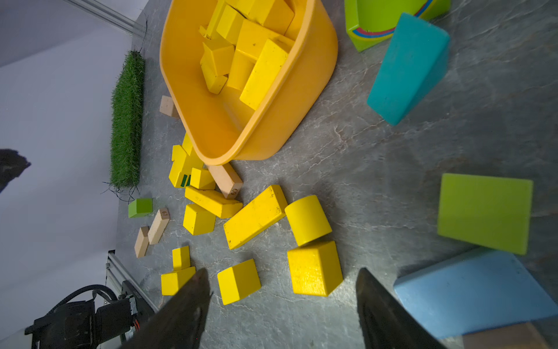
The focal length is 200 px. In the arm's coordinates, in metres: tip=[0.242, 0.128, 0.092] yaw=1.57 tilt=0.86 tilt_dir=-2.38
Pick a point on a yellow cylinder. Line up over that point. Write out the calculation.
Yellow cylinder: pixel (307, 218)
Where the gripper would land: (344, 246)
Error right in the image ≈ -0.020 m
Error up in the image ≈ 0.021 m
Image right, in the arm's axes = (cos(yaw), sin(yaw)) = (cos(1.57), sin(1.57)) = (0.001, 1.000)
Image up, in the arm's axes = (-sin(yaw), cos(yaw)) = (-1.000, 0.001)
Move = error right × image right + error up × image up = -0.020 × (0.001, 1.000) + 0.021 × (-1.000, 0.001) = (-0.021, -0.020) m
Target = tip + move = (0.242, 0.128) + (-0.021, -0.020) = (0.221, 0.108) m
Length of the move = √((-0.021)² + (-0.020)²) = 0.029 m
Lined up already (within 0.02 m)? 0.029 ≥ 0.02, so no
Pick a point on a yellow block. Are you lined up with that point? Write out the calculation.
Yellow block: pixel (262, 212)
Where the gripper would land: (344, 246)
Error right in the image ≈ -0.078 m
Error up in the image ≈ 0.021 m
Image right, in the arm's axes = (cos(yaw), sin(yaw)) = (cos(1.57), sin(1.57)) = (0.001, 1.000)
Image up, in the arm's axes = (-sin(yaw), cos(yaw)) = (-1.000, 0.001)
Move = error right × image right + error up × image up = -0.078 × (0.001, 1.000) + 0.021 × (-1.000, 0.001) = (-0.021, -0.078) m
Target = tip + move = (0.242, 0.128) + (-0.021, -0.078) = (0.221, 0.050) m
Length of the move = √((-0.021)² + (-0.078)²) = 0.081 m
Lined up (within 0.02 m)? 0.081 ≥ 0.02, so no
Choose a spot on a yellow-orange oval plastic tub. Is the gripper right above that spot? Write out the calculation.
Yellow-orange oval plastic tub: pixel (229, 131)
Where the gripper would land: (344, 246)
Error right in the image ≈ -0.129 m
Error up in the image ≈ 0.108 m
Image right, in the arm's axes = (cos(yaw), sin(yaw)) = (cos(1.57), sin(1.57)) = (0.001, 1.000)
Image up, in the arm's axes = (-sin(yaw), cos(yaw)) = (-1.000, 0.001)
Move = error right × image right + error up × image up = -0.129 × (0.001, 1.000) + 0.108 × (-1.000, 0.001) = (-0.108, -0.129) m
Target = tip + move = (0.242, 0.128) + (-0.108, -0.129) = (0.134, -0.001) m
Length of the move = √((-0.108)² + (-0.129)²) = 0.168 m
Lined up (within 0.02 m)? 0.168 ≥ 0.02, so no
